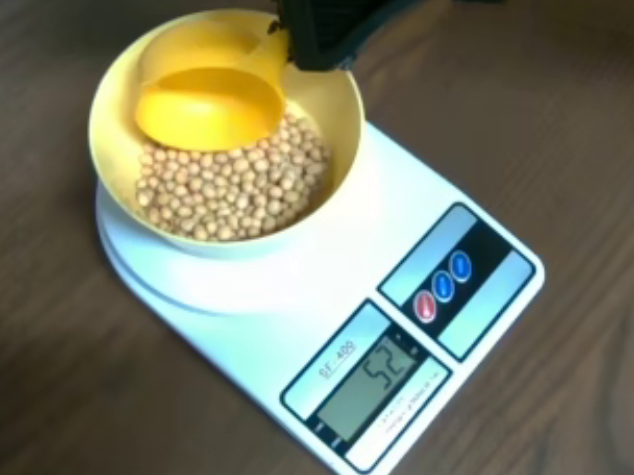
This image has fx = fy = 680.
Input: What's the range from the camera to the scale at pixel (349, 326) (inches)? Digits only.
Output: 12.9
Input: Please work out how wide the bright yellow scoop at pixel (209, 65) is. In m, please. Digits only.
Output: 0.062
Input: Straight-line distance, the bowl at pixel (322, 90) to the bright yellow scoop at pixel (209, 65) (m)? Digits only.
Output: 0.057
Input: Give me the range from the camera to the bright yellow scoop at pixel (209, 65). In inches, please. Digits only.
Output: 11.3
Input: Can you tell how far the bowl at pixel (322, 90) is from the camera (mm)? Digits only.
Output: 316
